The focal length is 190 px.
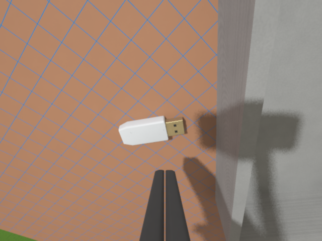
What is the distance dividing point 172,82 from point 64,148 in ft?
0.32

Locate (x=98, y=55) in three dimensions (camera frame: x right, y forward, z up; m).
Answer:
(-0.035, 0.108, 0.037)

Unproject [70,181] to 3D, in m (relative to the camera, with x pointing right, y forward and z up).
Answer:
(-0.082, 0.172, -0.055)

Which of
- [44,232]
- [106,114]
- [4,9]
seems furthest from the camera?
[44,232]

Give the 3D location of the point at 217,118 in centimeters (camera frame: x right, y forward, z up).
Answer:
(3.8, 12.8, 0.2)

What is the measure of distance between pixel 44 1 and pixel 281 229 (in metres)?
0.22

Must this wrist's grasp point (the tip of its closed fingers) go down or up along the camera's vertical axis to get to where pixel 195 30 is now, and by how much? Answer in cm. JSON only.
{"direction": "up", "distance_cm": 7.9}

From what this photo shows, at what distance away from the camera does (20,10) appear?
95 mm

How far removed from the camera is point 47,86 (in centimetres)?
11.9

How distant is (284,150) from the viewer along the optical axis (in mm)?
148

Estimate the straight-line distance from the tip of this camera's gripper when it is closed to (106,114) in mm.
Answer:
59

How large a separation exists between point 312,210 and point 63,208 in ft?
0.76

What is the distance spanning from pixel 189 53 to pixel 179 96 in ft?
0.09

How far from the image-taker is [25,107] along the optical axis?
12.7 cm

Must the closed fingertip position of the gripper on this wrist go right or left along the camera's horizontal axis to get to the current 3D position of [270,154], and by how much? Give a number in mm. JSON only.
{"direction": "right", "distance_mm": 84}

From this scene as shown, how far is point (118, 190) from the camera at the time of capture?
7.09 inches

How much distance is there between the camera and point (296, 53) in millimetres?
105

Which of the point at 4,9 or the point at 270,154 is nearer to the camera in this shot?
the point at 4,9

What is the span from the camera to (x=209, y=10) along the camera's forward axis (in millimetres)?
96

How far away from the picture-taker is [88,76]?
0.379 ft

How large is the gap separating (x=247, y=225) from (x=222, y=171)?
6.1 centimetres

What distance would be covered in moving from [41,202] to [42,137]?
9.0 cm

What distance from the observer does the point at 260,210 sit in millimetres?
168

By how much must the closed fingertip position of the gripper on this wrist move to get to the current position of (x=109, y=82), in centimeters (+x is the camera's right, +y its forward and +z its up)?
(-3.4, 1.3, 5.4)

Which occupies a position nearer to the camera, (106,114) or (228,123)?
(228,123)

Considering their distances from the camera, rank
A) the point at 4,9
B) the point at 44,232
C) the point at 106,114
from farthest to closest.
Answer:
the point at 44,232, the point at 106,114, the point at 4,9

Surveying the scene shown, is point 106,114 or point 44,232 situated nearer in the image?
point 106,114
